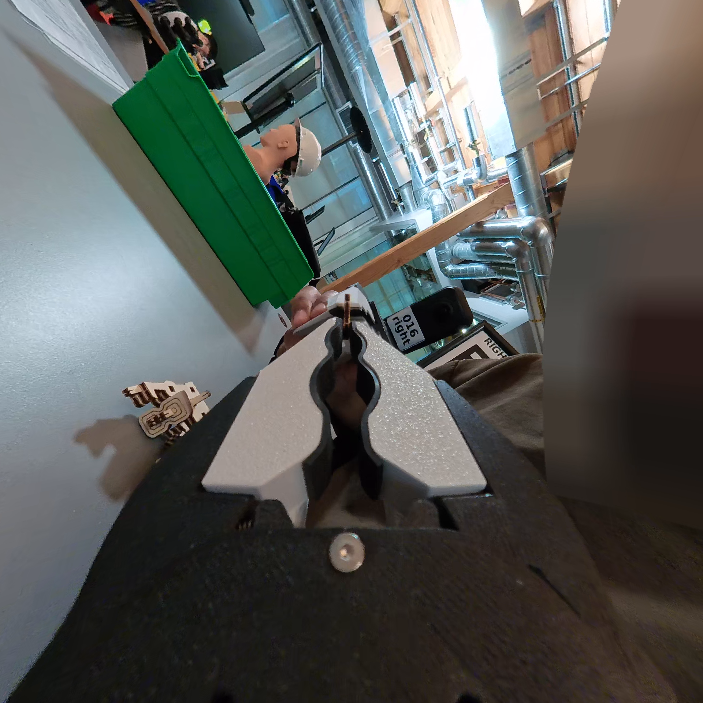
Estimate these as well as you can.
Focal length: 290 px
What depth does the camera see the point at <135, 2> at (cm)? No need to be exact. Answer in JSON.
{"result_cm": 181}

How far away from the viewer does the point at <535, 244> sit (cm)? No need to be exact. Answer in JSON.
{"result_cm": 234}

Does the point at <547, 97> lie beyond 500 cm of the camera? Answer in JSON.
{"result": false}

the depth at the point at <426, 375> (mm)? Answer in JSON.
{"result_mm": 97}

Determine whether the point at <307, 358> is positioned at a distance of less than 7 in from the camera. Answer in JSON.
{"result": true}

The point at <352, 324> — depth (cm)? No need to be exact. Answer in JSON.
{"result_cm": 13}

